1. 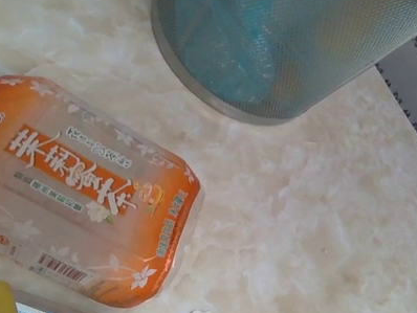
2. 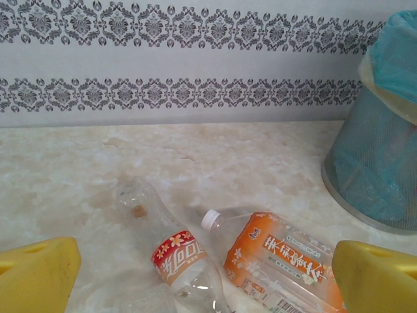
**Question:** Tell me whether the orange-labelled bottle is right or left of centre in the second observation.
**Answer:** Right.

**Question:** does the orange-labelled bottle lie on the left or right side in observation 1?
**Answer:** Left.

